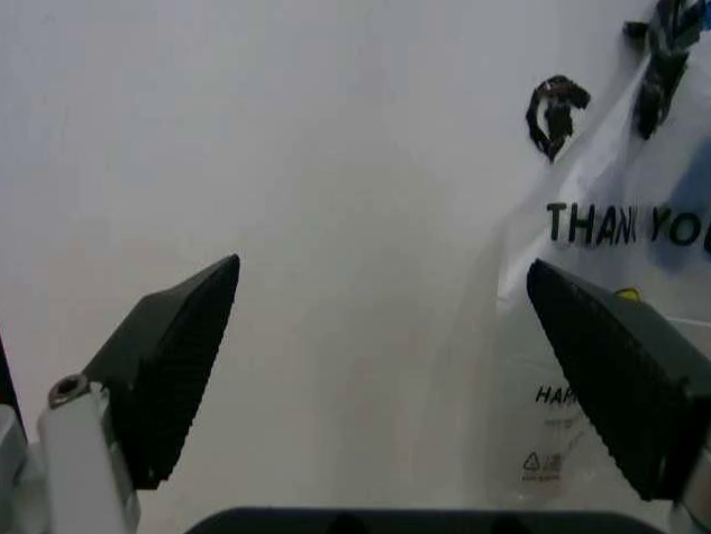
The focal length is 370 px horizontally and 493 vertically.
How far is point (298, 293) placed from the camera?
1.448 ft

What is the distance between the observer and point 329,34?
38.1 cm

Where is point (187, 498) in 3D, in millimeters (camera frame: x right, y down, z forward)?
(-239, 246, 509)

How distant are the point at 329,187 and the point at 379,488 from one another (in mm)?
313

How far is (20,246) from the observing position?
435 mm

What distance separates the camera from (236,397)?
47.3 centimetres

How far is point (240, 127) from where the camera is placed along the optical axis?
0.402 meters

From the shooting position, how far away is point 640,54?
1.256 feet

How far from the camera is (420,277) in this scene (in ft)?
1.429

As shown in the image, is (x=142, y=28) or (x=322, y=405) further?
(x=322, y=405)

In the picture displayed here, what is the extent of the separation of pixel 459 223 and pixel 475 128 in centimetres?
7.9

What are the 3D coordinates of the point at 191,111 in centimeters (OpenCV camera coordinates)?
(-18.1, -12.8, 39.9)

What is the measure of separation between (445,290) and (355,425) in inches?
6.97

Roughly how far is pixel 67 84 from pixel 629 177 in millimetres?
615

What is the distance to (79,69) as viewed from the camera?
39.2 cm

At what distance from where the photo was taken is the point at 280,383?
467 mm

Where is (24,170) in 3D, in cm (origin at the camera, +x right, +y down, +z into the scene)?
(-38.4, -8.4, 41.6)

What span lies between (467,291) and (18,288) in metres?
0.555

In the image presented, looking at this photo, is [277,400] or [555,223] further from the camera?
[277,400]

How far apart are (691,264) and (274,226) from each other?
1.601 ft
